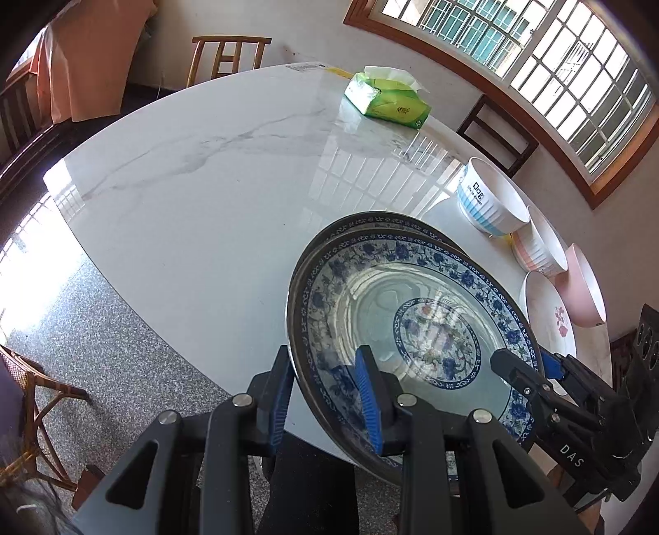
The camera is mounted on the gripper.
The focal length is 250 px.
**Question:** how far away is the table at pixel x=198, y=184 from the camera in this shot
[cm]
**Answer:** 18.6 cm

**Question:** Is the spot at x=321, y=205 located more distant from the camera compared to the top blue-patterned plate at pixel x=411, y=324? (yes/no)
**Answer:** Yes

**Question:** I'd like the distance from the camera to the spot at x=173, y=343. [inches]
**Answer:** 5.1 in

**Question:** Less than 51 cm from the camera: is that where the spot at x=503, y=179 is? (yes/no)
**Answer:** Yes

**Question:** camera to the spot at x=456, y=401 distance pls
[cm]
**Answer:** 14.0 cm

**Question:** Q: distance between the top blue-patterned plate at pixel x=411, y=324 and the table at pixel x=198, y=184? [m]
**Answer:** 0.204 m

